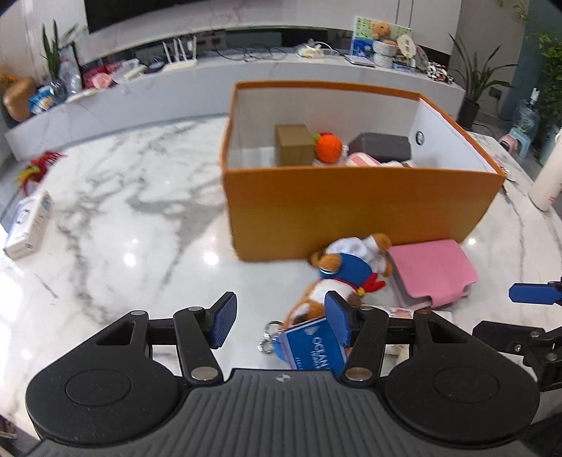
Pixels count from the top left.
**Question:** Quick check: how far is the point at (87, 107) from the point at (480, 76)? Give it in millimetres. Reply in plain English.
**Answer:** Best guess: 2630 mm.

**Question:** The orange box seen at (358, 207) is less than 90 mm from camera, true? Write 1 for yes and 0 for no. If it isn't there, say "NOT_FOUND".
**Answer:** 0

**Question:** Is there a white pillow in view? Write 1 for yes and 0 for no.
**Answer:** 0

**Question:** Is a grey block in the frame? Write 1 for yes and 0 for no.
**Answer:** 1

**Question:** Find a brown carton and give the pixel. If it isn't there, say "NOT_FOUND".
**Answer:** (293, 144)

